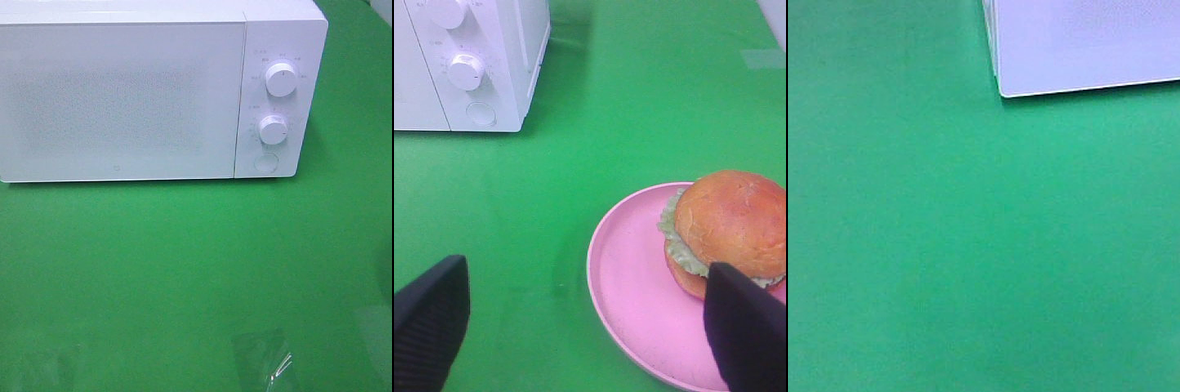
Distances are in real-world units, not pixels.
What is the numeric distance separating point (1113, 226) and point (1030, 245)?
0.06 metres

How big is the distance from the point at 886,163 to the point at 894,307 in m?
0.14

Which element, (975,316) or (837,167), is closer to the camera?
(975,316)

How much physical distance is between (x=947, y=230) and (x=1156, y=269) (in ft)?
0.51

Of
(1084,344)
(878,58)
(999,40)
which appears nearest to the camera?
(1084,344)

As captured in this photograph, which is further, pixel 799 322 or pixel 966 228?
pixel 966 228

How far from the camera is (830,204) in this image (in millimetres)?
495

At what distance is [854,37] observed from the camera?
2.135ft

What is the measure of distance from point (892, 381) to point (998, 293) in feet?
0.31

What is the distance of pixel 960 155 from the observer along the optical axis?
52.1cm

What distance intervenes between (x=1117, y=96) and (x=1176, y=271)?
189 millimetres

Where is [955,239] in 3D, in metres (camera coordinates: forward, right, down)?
(0.461, -0.022, 0.034)

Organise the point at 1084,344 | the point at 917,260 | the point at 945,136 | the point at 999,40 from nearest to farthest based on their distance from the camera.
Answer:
the point at 1084,344
the point at 917,260
the point at 999,40
the point at 945,136

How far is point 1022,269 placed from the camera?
1.442ft

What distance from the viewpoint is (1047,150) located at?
517 millimetres

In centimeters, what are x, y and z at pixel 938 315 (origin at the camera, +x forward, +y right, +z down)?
(42.0, -3.1, 8.2)

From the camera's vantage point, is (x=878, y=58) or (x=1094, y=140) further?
(x=878, y=58)

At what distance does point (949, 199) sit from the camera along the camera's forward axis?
0.49m

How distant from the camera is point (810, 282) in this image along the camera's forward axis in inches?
17.58

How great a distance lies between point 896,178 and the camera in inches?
20.02

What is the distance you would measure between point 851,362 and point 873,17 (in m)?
0.41

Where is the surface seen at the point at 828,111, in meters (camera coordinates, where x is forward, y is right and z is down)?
(0.574, -0.148, -0.081)

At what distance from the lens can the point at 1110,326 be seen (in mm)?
405
